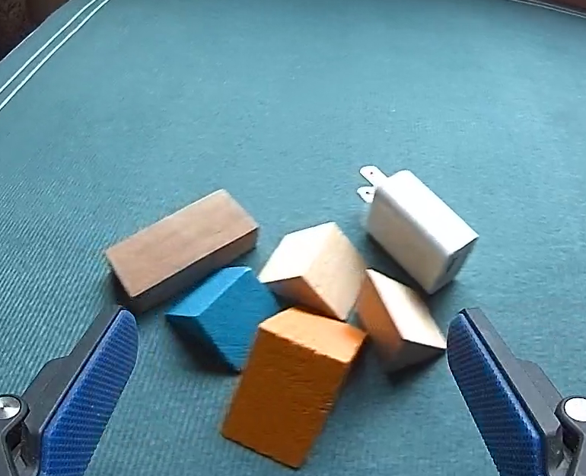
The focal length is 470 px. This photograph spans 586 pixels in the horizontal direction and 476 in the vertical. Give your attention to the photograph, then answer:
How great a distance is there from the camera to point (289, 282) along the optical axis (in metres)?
0.17

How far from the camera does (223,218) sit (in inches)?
7.57

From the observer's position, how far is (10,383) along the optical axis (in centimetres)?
15.1

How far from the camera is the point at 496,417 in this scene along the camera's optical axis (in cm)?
8.6

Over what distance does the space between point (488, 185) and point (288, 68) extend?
154 millimetres

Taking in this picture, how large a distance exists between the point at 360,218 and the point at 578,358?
11.9 cm

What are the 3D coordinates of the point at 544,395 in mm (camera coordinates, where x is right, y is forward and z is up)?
(49, 80, -32)

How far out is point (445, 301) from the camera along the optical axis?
18.7 centimetres

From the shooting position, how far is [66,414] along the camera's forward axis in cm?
7.6

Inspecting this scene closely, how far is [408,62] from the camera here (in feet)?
1.03

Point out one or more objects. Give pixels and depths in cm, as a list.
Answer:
- orange block (293,384): 14.1 cm

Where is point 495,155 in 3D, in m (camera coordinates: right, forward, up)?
(0.117, 0.249, 0.045)

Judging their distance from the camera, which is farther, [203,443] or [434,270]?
[434,270]

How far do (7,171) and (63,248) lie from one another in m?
0.07

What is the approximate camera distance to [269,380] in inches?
5.60

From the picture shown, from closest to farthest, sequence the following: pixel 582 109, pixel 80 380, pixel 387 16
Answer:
pixel 80 380 < pixel 582 109 < pixel 387 16

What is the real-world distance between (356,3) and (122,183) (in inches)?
11.13

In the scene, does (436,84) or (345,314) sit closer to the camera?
(345,314)
